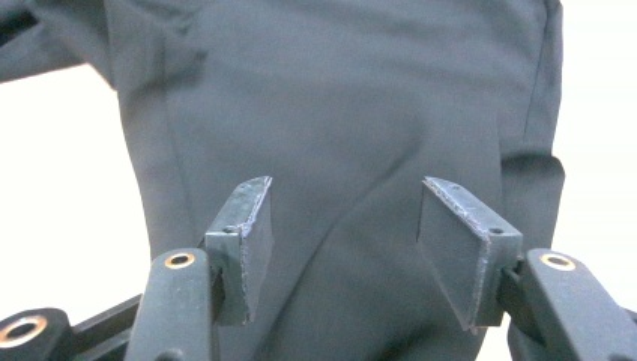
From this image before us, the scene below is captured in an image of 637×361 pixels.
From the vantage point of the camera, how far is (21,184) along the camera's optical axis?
187 mm

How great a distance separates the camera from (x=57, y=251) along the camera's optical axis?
0.552ft

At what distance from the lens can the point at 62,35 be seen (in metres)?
0.23

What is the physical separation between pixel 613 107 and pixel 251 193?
270 mm

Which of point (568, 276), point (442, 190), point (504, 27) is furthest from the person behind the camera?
point (504, 27)

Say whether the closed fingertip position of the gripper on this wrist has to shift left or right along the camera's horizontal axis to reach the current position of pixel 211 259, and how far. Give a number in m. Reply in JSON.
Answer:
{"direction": "left", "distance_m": 0.032}

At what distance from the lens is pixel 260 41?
0.24 m

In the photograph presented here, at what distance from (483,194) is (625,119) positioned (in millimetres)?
129

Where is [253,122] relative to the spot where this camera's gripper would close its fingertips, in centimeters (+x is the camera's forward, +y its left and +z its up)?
(9.8, 5.0, 4.4)

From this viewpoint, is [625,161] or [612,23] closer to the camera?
[625,161]

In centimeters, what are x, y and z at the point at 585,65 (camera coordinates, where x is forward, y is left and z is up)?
(25.3, -20.8, 8.9)

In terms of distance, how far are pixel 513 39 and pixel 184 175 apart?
10.06 inches

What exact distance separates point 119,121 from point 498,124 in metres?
0.25

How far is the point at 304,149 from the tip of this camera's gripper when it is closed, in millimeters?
95

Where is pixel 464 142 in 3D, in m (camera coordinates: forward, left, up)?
(0.204, -0.092, 0.024)

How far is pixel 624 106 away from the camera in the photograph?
0.753 ft

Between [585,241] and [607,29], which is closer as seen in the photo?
[585,241]

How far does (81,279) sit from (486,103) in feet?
0.85

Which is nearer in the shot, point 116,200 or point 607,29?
point 116,200

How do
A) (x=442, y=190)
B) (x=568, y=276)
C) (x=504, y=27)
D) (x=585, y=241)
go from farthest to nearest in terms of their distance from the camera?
(x=504, y=27), (x=585, y=241), (x=442, y=190), (x=568, y=276)

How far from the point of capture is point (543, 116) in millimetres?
218

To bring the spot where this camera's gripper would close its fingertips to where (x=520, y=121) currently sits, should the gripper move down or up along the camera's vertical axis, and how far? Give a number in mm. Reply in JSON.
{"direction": "up", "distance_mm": 46}

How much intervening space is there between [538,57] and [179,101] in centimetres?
26.1

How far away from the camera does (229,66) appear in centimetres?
22.9

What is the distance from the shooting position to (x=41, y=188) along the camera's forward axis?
18.6 centimetres

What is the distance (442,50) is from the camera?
0.779 ft

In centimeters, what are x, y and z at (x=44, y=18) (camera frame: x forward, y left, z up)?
(23.5, 19.8, 11.6)
